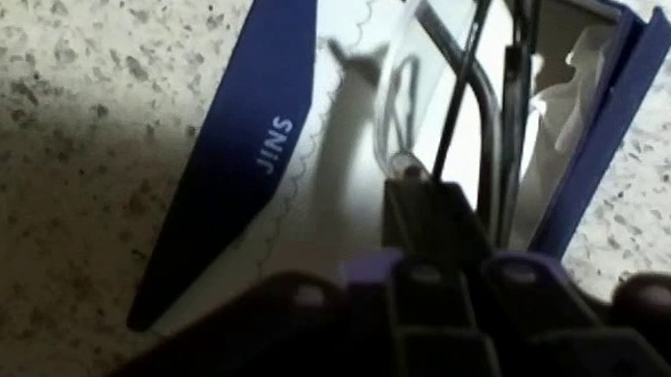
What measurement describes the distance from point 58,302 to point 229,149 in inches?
3.58

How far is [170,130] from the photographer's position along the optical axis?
29.1cm

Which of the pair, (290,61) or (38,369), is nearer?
(290,61)

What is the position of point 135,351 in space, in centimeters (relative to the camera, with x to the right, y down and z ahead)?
(-7.5, 6.0, 31.0)

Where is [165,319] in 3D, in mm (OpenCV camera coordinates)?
(-62, 47, 302)

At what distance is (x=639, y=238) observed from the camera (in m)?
0.282

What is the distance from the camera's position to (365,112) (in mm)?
281

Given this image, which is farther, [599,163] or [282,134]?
[282,134]

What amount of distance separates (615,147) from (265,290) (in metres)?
0.173

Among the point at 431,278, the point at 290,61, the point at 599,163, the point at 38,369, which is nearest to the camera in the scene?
the point at 431,278

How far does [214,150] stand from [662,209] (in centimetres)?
14.8

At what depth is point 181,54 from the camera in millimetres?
285

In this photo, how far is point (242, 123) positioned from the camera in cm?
28.4

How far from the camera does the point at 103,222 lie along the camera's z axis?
302mm

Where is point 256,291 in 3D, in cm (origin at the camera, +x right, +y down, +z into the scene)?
(-1.2, 1.5, 12.2)

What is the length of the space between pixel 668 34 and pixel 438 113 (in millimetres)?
71

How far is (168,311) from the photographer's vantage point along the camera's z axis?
0.302 meters

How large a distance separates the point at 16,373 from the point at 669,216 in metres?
0.240

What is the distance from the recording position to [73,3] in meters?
0.285

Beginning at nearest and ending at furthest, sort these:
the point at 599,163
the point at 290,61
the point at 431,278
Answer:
the point at 431,278 → the point at 599,163 → the point at 290,61

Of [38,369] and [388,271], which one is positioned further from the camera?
[38,369]

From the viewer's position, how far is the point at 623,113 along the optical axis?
0.251m

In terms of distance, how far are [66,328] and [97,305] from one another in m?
0.016
